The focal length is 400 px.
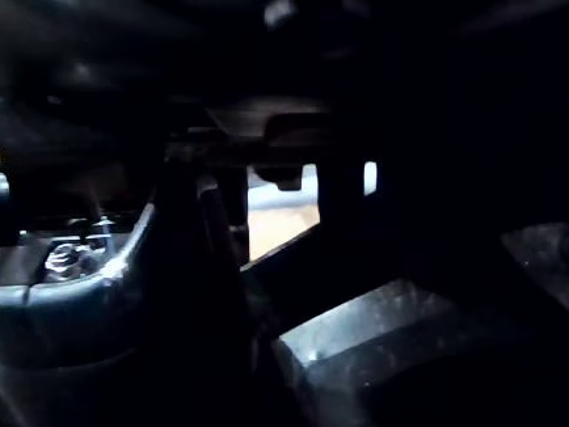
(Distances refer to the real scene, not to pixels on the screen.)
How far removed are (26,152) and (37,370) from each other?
1.17 inches

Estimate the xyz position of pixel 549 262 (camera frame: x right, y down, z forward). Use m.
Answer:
(0.067, 0.013, 0.100)

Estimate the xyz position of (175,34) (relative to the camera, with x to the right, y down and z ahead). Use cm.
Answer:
(-1.3, -2.2, 5.0)

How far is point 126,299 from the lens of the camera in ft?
0.166

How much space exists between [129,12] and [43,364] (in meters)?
0.045

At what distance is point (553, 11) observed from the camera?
0.169 ft

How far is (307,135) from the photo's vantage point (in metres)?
0.069

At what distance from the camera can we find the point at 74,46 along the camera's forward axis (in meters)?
0.050

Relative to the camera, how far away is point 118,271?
0.167 ft

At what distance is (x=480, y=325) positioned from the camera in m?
0.095

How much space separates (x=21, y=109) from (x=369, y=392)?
8.7 cm

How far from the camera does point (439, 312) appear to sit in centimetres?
9.8

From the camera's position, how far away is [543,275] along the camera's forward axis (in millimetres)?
99

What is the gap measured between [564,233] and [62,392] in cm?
11.4

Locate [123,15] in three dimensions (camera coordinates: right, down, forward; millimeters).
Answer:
(-19, -23, 49)

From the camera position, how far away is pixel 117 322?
0.166 feet

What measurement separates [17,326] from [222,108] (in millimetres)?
39
